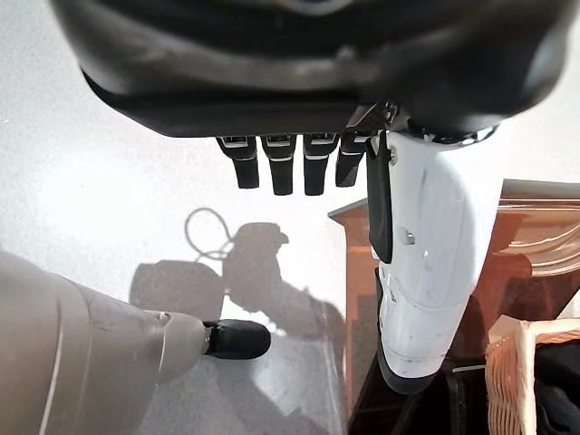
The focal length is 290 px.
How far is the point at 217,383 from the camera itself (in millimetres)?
481

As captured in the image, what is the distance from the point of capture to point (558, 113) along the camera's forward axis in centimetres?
74.6

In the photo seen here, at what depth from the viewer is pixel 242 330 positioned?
48.1 centimetres

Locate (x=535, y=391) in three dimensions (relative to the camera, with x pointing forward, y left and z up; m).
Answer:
(0.199, -0.163, -0.122)

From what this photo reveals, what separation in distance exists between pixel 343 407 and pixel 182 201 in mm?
463

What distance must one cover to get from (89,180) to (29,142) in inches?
5.53

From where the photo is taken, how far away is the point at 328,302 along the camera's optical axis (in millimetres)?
542

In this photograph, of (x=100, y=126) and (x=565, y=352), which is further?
(x=100, y=126)

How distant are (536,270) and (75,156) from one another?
0.83 m

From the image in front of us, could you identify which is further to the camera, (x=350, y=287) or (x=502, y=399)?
(x=350, y=287)

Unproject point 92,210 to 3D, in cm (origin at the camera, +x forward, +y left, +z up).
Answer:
(53.7, 37.4, 0.5)

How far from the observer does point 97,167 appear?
0.56m

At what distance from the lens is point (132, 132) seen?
1.952 ft

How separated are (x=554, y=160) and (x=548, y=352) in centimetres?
68.3

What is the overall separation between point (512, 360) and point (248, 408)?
41.2 centimetres

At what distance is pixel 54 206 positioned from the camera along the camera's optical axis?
0.53m

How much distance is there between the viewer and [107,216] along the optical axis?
53.8 cm

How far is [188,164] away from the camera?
588 millimetres

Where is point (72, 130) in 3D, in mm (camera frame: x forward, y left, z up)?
(579, 444, 165)

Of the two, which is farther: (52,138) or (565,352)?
(52,138)

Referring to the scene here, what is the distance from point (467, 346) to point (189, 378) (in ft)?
1.75
